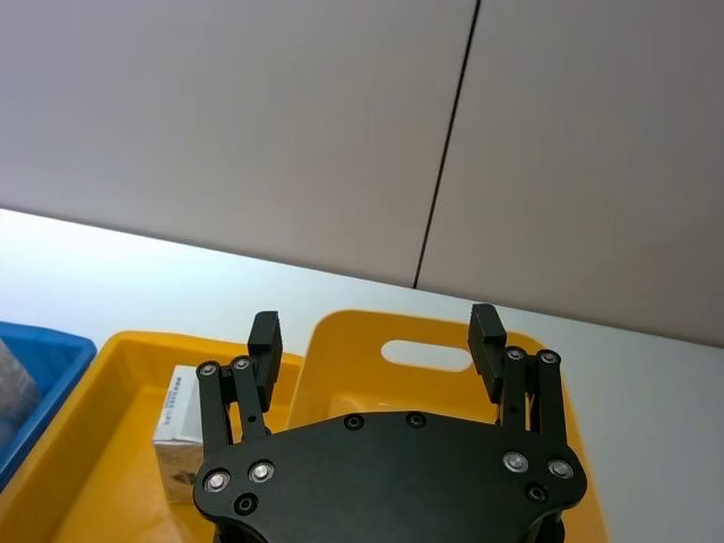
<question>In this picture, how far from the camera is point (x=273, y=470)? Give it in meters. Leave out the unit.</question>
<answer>0.109</answer>
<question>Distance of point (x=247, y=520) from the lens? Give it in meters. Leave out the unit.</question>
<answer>0.096</answer>
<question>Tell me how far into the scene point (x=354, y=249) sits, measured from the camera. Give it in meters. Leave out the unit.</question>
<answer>0.551</answer>
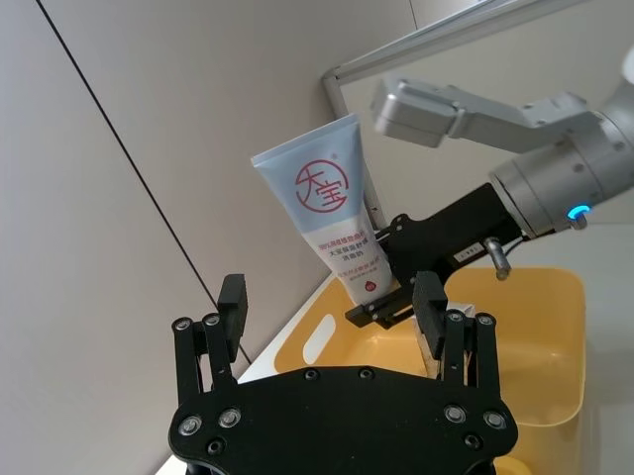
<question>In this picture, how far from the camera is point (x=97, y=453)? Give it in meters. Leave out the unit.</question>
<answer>0.456</answer>
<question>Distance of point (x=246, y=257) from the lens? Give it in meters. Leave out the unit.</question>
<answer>0.667</answer>
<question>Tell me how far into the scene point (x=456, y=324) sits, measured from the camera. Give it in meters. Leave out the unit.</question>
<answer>0.148</answer>
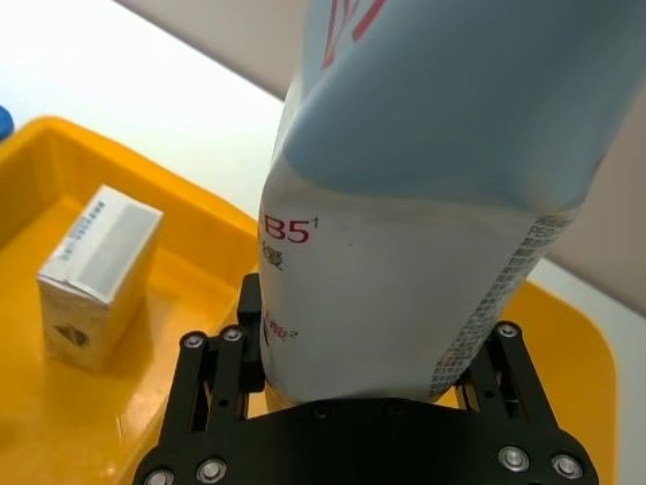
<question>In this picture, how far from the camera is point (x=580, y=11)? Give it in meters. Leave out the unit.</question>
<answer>0.062</answer>
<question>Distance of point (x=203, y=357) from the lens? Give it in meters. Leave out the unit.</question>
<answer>0.148</answer>
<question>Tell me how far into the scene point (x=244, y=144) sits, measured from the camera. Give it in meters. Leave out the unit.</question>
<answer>0.457</answer>
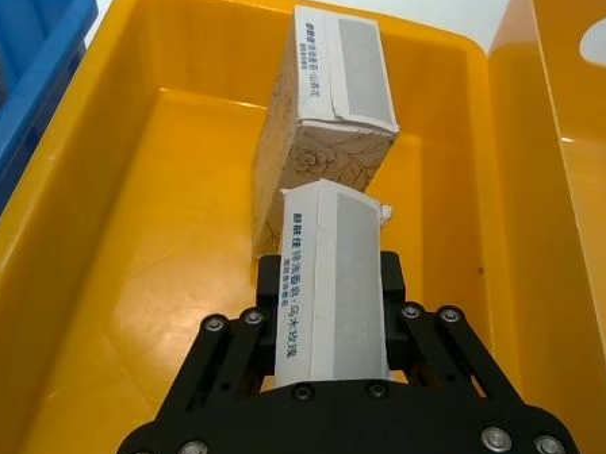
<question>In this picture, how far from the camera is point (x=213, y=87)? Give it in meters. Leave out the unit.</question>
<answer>0.294</answer>
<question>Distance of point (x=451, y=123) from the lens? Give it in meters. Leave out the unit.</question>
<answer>0.267</answer>
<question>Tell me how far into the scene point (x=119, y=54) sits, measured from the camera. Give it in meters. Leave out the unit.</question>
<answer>0.236</answer>
